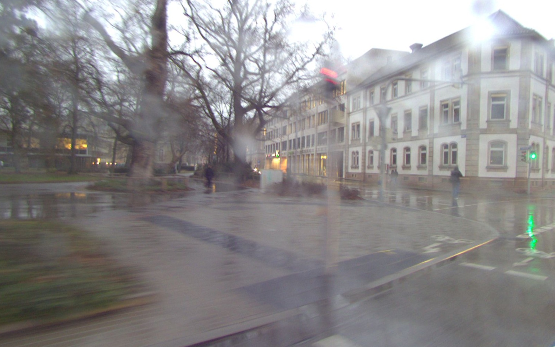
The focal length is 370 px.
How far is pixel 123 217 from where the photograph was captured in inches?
379

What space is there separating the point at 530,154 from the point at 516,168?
8.28 feet

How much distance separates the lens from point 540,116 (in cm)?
3113

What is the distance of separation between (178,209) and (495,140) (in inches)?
1114

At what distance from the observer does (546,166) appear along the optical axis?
107ft

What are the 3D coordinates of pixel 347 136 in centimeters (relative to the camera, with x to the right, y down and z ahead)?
(1019, -515, 5370)

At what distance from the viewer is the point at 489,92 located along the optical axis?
30.4m

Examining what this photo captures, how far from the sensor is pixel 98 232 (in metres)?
7.33

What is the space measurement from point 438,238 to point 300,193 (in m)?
10.5

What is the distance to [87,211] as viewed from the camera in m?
10.3

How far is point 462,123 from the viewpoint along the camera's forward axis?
3197 centimetres

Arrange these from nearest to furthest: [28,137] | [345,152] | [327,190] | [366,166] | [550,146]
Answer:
[327,190]
[550,146]
[366,166]
[345,152]
[28,137]

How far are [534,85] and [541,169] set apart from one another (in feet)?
22.5

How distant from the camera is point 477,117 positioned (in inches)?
1206

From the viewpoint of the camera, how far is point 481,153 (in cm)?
3052

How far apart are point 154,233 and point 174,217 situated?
2.14m

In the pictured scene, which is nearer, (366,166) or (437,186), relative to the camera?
(437,186)

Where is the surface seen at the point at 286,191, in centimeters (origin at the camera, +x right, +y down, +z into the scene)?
(47, 95, 1986)

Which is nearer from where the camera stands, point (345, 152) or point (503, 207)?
point (503, 207)

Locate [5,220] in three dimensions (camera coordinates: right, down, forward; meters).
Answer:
(-4.78, 0.79, 6.22)

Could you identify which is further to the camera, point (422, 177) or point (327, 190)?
point (422, 177)

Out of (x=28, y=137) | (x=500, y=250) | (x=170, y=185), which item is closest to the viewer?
(x=170, y=185)

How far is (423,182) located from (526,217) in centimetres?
943
